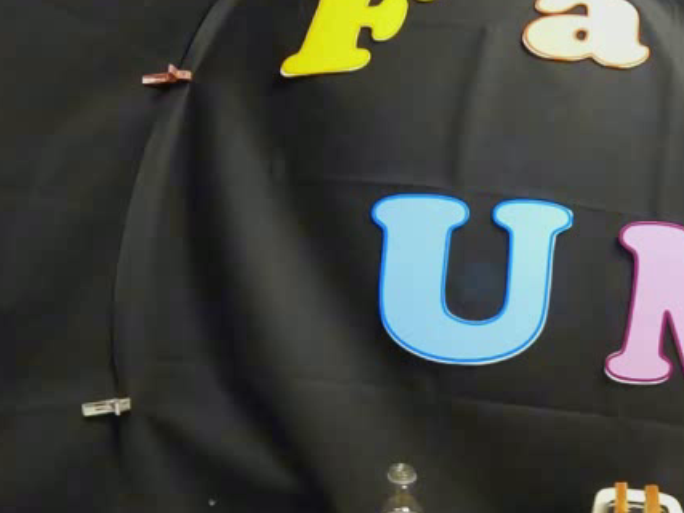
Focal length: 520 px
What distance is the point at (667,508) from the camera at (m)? 0.450 metres
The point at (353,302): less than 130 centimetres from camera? yes
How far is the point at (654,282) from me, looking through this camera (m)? 0.671 metres
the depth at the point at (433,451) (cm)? 75.5 centimetres
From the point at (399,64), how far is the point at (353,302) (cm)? 50.0 centimetres
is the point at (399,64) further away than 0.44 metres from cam yes
